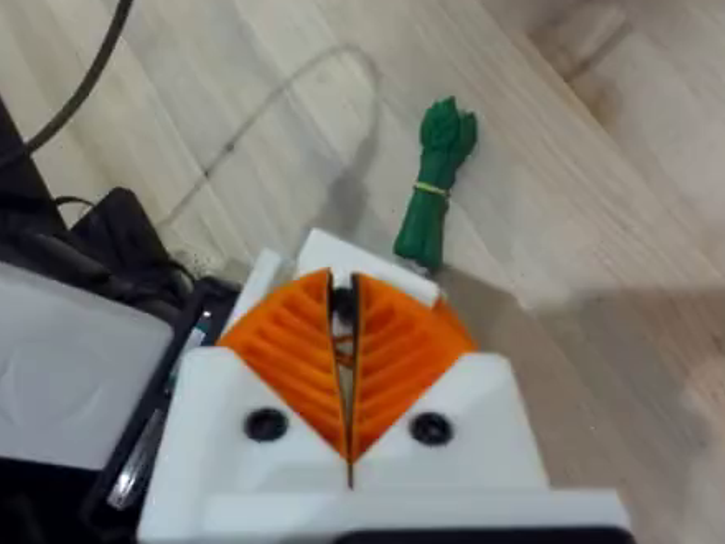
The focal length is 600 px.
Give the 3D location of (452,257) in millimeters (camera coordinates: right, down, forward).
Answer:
(55, -9, 378)

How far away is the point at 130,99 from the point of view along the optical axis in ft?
1.53

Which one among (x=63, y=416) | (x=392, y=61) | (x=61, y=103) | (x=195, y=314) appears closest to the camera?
(x=63, y=416)

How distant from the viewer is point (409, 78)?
0.39m

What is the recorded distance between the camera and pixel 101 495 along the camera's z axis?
0.21 metres

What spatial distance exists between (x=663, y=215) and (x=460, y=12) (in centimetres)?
17.5

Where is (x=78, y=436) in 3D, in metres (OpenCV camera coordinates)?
(-0.095, 0.055, 0.198)

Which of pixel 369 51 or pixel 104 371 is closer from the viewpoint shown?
pixel 104 371

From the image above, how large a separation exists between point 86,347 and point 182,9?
352 mm

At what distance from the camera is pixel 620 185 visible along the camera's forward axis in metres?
0.35

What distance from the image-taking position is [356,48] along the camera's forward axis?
15.98 inches

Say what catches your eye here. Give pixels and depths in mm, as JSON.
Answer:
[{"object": "dark green vegetable", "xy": [434, 180], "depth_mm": 361}]

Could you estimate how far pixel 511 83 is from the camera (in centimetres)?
37.2

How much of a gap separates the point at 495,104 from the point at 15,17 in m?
0.43

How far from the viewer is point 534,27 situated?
14.54 inches

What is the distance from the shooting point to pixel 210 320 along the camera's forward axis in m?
0.21

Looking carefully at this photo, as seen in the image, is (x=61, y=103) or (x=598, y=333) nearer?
(x=598, y=333)

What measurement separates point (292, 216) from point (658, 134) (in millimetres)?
228
